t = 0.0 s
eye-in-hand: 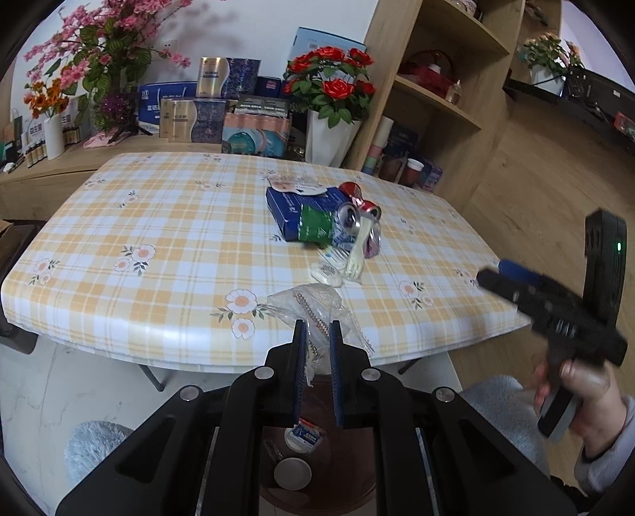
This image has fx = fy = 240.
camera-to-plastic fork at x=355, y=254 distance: 14.6 inches
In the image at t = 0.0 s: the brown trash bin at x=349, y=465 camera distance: 15.4 inches
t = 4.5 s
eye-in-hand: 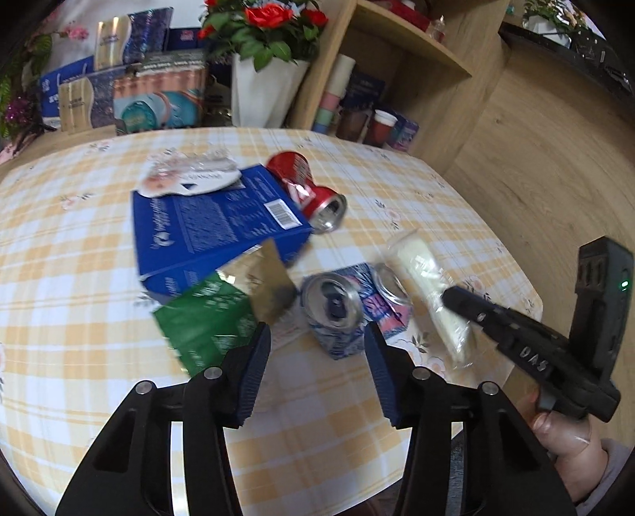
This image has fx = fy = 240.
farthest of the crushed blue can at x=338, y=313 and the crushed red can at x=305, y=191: the crushed red can
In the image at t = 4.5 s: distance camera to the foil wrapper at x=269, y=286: 6.9 inches
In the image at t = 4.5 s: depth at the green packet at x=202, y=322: 5.4 inches
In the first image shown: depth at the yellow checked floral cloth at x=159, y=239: 12.7 inches
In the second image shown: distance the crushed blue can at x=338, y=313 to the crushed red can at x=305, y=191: 4.8 inches
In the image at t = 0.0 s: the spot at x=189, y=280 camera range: 11.2 inches
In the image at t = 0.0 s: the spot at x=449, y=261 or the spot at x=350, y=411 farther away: the spot at x=449, y=261
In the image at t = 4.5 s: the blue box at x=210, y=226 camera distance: 7.3 inches
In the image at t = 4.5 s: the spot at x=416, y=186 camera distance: 19.1 inches
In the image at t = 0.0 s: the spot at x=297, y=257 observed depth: 14.7 inches
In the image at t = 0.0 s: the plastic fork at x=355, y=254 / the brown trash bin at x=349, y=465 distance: 17.7 inches
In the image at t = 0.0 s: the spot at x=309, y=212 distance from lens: 14.3 inches
